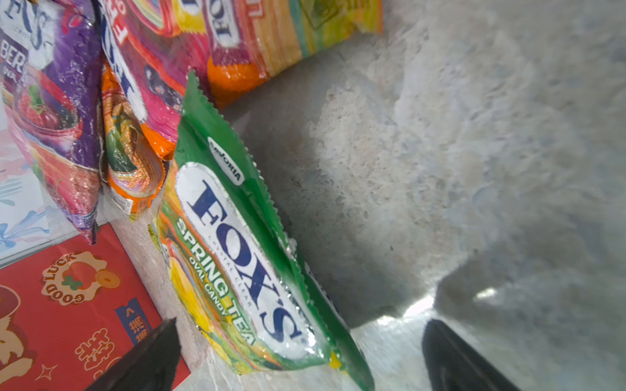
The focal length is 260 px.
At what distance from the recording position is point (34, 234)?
0.71m

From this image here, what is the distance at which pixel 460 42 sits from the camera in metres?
0.07

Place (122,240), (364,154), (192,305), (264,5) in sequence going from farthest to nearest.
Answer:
(122,240)
(192,305)
(364,154)
(264,5)

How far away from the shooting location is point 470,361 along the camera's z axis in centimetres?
7.3

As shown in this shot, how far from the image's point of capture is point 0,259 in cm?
70.5

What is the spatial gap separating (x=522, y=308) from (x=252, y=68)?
116 mm

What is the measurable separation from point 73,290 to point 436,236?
35.6 centimetres

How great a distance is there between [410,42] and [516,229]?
0.06 meters

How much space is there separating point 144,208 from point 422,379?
233 millimetres

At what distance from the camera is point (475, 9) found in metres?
0.07

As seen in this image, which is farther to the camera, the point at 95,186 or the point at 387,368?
the point at 95,186

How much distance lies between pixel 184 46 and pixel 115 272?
1.032 feet

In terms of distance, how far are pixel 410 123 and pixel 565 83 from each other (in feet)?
0.12

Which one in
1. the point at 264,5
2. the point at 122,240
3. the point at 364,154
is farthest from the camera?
the point at 122,240

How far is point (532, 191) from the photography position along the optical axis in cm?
7.5

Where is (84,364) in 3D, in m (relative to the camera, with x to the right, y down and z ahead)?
(-0.225, 0.156, 0.251)

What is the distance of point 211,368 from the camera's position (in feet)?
0.90

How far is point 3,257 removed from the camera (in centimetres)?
71.0

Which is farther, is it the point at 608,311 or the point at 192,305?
the point at 192,305

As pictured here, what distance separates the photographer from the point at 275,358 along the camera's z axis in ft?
0.42

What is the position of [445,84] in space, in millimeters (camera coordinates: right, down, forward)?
(39, -31, 77)

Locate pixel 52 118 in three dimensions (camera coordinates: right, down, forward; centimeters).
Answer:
(-15.1, -4.2, 14.3)

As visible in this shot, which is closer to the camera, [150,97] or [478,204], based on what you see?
[478,204]
